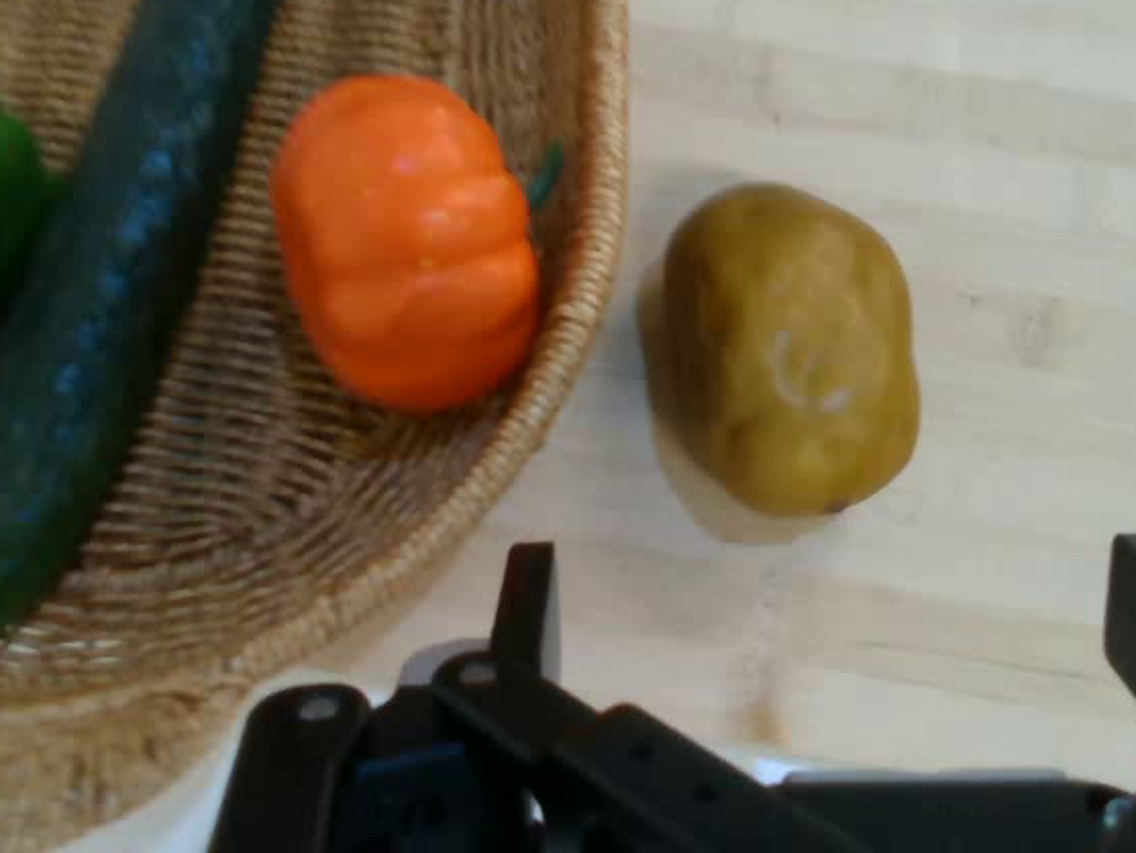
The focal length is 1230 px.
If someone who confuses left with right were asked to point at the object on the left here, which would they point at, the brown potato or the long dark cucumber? The brown potato.
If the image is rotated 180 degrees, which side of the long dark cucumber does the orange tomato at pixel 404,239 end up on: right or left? Left.
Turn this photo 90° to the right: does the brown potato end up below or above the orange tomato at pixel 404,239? Below.
